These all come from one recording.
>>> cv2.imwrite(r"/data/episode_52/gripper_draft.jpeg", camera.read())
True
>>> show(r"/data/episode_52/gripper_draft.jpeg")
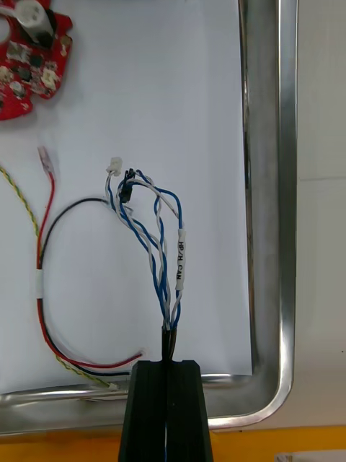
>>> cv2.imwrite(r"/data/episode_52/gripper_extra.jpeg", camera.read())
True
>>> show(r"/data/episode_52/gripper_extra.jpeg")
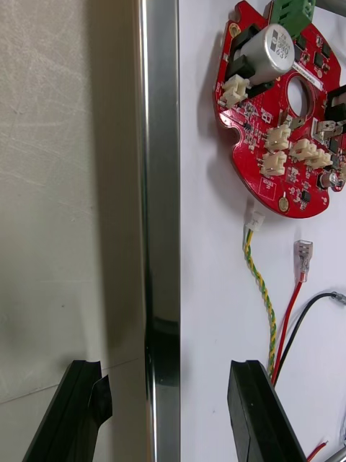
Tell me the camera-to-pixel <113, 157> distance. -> 4.0 inches
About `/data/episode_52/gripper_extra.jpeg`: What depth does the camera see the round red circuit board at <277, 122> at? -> 4.8 inches
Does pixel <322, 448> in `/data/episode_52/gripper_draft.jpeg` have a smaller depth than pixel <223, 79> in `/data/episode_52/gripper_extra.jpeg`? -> no
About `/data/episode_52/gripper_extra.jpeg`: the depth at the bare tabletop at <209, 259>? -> 5.2 inches
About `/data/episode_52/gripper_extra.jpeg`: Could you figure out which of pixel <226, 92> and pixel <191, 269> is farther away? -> pixel <191, 269>
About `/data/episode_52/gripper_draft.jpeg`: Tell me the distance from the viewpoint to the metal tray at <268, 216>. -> 7.3 inches
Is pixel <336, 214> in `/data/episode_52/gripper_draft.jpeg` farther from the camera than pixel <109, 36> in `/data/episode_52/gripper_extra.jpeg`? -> yes
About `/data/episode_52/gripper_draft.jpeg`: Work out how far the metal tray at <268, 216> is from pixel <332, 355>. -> 5.5 inches
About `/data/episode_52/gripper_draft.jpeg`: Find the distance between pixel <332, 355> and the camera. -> 9.1 inches
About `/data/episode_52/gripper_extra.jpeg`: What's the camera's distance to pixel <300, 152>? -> 4.8 inches
